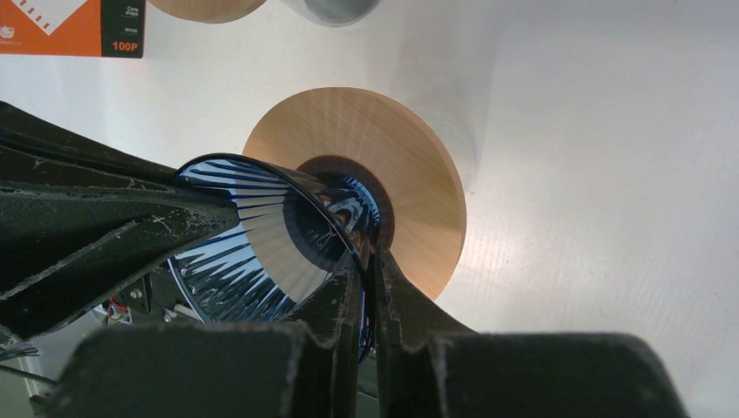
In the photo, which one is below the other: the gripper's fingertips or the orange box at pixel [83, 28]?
In the photo, the gripper's fingertips are below the orange box at pixel [83, 28].
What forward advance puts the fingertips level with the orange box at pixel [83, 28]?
The orange box at pixel [83, 28]: 9.9 in.
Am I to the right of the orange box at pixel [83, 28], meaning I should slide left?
yes
